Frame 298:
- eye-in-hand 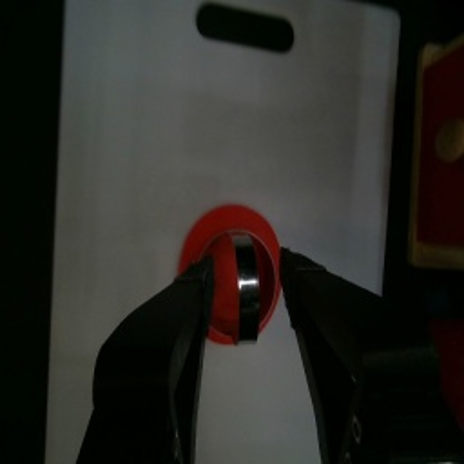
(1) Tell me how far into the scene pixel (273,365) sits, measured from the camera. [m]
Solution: 0.268 m
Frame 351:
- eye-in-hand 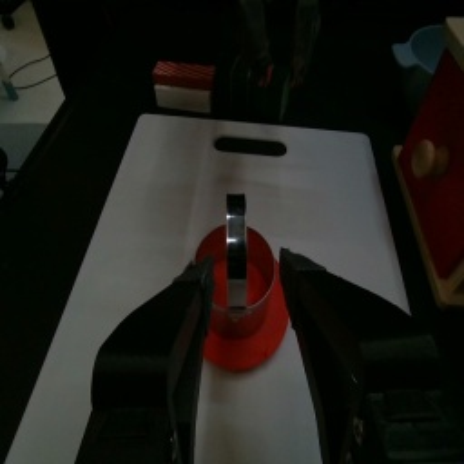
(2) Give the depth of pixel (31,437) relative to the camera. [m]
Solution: 0.196 m
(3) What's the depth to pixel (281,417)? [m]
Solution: 0.201 m
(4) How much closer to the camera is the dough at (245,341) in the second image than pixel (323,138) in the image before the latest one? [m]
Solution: 0.066 m
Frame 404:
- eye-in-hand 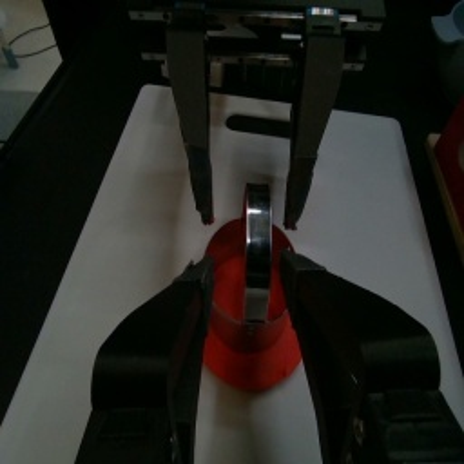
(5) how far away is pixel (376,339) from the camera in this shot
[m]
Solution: 0.072 m
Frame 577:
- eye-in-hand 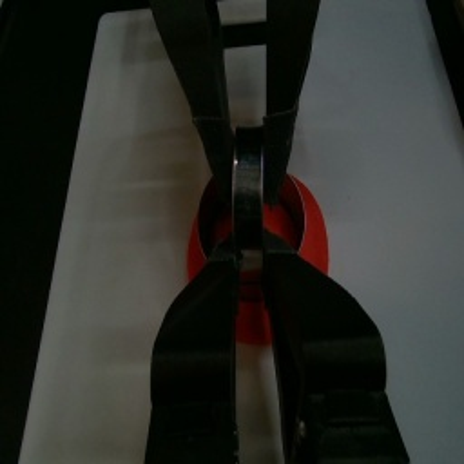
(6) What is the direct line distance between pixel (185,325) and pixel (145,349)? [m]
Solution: 0.100 m
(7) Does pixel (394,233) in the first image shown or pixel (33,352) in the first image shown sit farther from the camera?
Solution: Pixel (394,233) in the first image shown
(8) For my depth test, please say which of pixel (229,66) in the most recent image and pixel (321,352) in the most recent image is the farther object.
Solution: Pixel (229,66) in the most recent image
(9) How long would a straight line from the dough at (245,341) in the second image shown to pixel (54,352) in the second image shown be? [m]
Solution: 0.153 m
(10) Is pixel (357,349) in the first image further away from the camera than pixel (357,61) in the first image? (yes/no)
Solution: No
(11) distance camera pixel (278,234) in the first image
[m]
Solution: 0.271 m
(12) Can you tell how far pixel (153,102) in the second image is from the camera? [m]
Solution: 0.408 m
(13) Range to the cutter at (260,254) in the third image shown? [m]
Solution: 0.144 m
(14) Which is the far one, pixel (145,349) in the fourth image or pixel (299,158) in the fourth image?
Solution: Pixel (299,158) in the fourth image
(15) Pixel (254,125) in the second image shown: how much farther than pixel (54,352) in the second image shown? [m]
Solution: 0.152 m
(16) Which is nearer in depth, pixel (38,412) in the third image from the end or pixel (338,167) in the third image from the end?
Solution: Pixel (38,412) in the third image from the end
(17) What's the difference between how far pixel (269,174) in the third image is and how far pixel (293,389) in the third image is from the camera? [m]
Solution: 0.097 m
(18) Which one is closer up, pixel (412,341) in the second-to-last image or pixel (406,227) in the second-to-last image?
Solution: Pixel (412,341) in the second-to-last image
